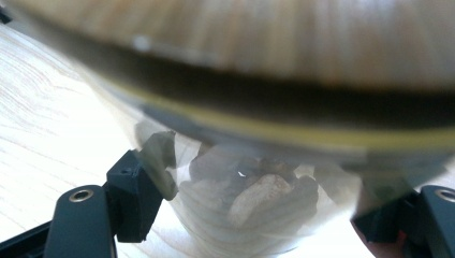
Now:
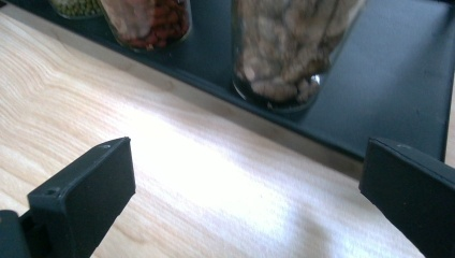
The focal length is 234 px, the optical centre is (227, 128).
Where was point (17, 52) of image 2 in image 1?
[26, 59]
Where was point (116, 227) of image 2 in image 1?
hidden
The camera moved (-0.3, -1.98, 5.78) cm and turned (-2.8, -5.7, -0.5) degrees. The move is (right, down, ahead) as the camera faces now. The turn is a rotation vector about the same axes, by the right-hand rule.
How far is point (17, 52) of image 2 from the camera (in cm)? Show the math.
Same point in image 1: (26, 59)
Lens distortion: small
Corrected for the turn = (26, 59) rotated by (2.8, 5.7, 0.5) degrees = (61, 51)
Disparity in x = 61 − 17 = 44 px
Pixels from centre = 61 − 227 = -166 px
Depth = (focal length × move right − pixels from centre × move ahead) ÷ disparity = (234 × (-0.3) − (-166) × 5.78) ÷ 44 = (-70.2 − (-959.48)) ÷ 44 = 889.28 ÷ 44 = 20.2 cm
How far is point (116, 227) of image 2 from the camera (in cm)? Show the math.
Same point in image 1: hidden, so can't triangulate
Depth by eye ≈ 12.7 cm
